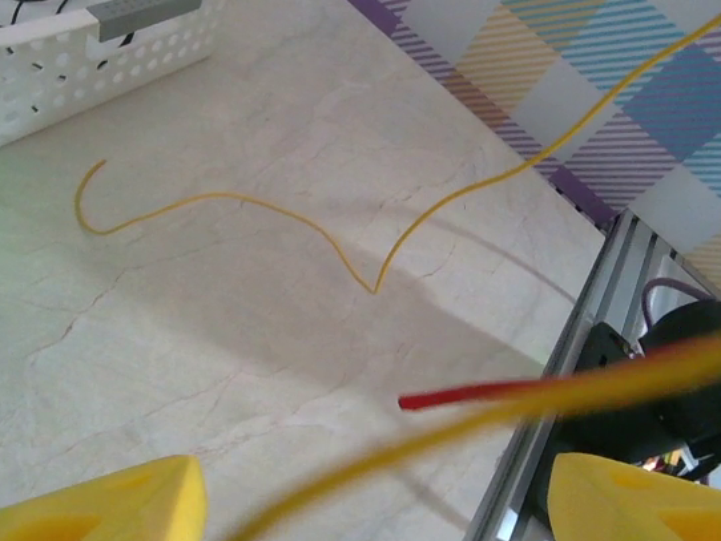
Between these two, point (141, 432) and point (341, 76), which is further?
point (341, 76)

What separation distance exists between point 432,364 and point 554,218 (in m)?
0.253

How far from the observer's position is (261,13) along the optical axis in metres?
0.490

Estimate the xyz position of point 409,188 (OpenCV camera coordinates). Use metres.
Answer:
(0.042, -0.070, 0.448)

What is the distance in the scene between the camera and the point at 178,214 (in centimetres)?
33.1

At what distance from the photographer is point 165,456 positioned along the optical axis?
253 millimetres

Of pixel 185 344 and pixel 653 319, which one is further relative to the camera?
pixel 653 319

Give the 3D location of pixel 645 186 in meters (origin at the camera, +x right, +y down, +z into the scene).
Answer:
(0.324, -0.095, 0.585)

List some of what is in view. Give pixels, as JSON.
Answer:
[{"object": "yellow cable", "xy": [289, 210]}]

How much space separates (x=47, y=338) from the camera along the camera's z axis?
25.9cm

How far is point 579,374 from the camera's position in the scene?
1.334ft

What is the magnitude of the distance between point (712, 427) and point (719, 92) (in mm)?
382

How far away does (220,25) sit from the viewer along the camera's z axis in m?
0.397

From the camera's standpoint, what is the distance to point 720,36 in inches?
19.00

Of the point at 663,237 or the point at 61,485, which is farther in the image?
the point at 663,237

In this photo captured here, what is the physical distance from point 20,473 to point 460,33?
59.0cm

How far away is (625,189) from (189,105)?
0.482m

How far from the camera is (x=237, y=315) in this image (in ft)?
1.022
